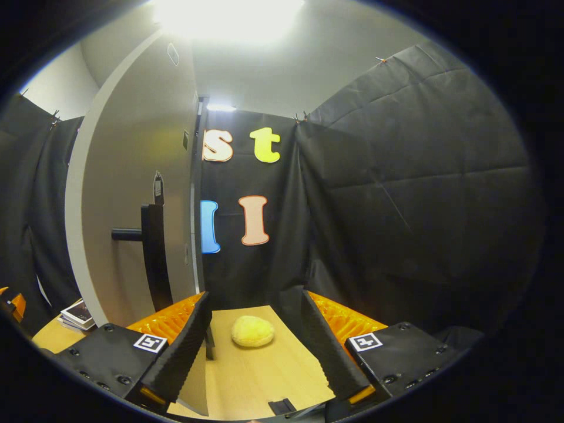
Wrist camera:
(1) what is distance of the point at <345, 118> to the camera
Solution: 75.0 cm
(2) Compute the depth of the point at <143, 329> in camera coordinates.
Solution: 6.2 cm
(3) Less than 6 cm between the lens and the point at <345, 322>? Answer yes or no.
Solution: no
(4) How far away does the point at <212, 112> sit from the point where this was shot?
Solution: 94.0 cm
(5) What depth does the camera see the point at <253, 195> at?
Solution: 101.2 cm
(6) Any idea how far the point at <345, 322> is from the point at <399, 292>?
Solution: 64.8 cm
